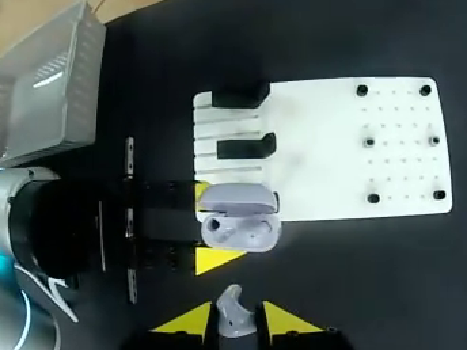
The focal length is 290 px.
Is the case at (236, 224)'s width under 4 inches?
Yes.

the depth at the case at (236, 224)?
0.178 meters.

